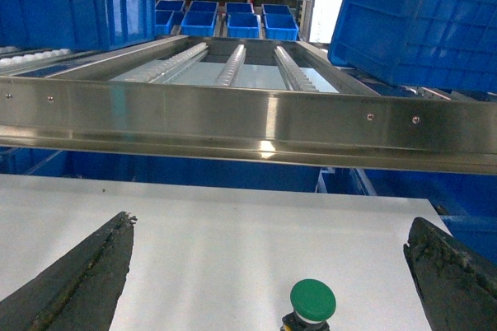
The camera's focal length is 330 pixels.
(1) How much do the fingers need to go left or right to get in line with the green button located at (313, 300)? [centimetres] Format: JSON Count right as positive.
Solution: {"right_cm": 5.1}
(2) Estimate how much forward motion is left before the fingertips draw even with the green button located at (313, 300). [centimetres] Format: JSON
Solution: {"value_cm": 9.6}
